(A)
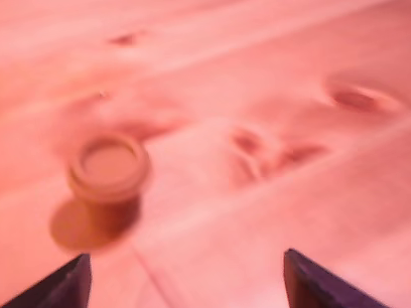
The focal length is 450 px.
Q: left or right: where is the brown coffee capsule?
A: Left.
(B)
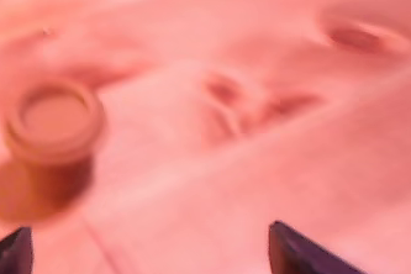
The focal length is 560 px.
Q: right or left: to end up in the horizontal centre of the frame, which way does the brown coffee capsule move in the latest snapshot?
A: Right.
